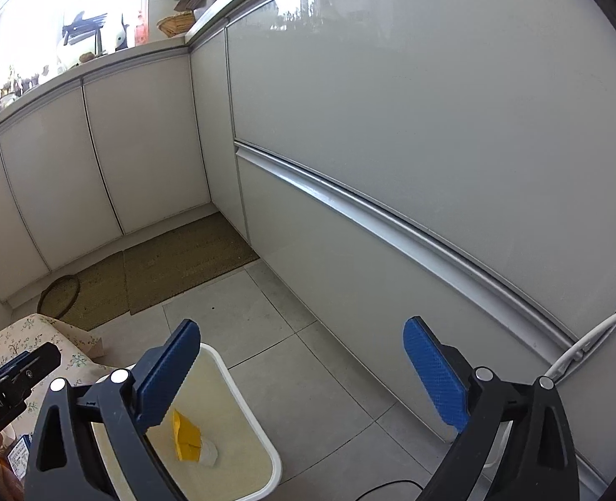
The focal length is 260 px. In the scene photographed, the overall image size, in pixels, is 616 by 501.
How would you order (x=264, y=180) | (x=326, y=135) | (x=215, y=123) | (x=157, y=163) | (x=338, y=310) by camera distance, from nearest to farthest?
1. (x=326, y=135)
2. (x=338, y=310)
3. (x=264, y=180)
4. (x=215, y=123)
5. (x=157, y=163)

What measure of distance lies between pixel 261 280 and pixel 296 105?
0.552m

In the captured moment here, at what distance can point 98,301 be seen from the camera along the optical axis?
2.186 ft

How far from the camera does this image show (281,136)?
399 mm

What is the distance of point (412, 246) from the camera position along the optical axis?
0.265 m

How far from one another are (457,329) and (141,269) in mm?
961

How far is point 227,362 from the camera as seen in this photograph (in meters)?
0.556

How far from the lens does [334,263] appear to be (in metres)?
0.412

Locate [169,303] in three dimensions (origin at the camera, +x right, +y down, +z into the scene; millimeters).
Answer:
(-421, 161, 690)

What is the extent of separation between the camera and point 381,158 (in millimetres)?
255

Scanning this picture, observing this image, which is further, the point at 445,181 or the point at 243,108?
the point at 243,108

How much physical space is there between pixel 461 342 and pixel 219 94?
2.351ft

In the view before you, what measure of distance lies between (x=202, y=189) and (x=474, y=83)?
3.297ft

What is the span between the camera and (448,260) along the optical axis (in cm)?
23.3

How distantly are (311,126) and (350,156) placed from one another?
0.082 meters

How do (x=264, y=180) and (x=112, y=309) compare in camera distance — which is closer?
(x=264, y=180)

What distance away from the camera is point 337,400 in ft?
1.592

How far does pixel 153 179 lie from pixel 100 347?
62.1 cm

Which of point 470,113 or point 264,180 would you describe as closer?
point 470,113

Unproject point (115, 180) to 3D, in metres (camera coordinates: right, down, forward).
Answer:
(-0.694, -0.255, 0.709)

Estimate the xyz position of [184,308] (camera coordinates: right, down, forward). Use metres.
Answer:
(-0.363, 0.170, 0.679)

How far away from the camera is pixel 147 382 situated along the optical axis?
0.200 feet

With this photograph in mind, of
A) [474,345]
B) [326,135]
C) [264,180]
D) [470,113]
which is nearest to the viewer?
[470,113]
